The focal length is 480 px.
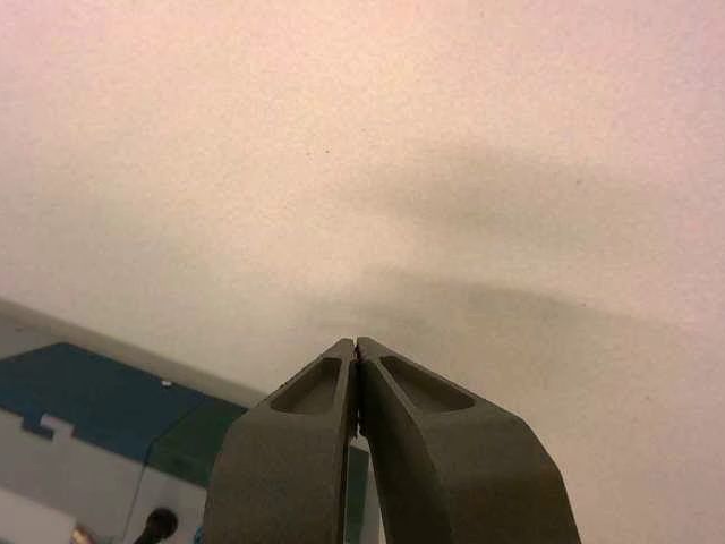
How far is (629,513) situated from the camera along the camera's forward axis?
0.276m

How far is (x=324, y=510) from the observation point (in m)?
0.068

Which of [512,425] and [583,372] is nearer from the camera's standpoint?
[512,425]

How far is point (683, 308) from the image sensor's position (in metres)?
0.272

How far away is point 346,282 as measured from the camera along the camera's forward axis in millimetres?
281

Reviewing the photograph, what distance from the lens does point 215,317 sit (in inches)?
11.22

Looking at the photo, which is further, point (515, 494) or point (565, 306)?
point (565, 306)

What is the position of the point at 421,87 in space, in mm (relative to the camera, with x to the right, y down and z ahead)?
(33, -104, 276)

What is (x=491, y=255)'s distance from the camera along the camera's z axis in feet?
0.907

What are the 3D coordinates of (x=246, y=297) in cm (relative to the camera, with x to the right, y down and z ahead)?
(-7.0, 1.5, 28.4)

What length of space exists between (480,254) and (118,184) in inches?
8.72

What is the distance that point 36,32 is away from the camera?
0.286 meters

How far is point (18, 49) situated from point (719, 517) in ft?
1.619

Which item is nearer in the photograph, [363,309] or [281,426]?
[281,426]

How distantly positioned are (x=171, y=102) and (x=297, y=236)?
112 millimetres

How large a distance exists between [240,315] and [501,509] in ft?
0.764

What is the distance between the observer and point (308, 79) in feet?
0.914

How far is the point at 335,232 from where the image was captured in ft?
0.920

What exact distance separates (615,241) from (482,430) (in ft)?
0.749

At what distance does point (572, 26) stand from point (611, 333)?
0.556 feet

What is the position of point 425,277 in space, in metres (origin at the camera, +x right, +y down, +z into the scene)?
(0.035, 0.003, 0.279)
